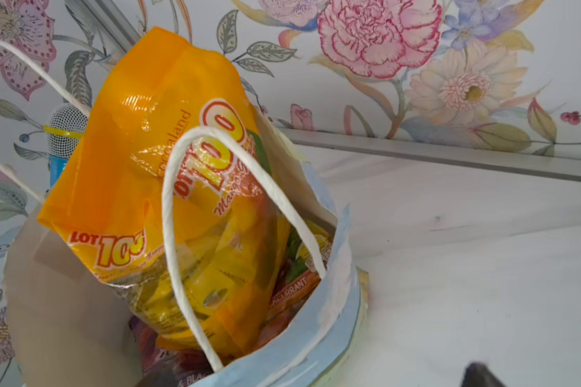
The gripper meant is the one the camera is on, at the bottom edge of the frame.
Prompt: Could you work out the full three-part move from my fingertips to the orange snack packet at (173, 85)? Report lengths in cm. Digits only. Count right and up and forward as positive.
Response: (-8.4, 4.1, 15.8)

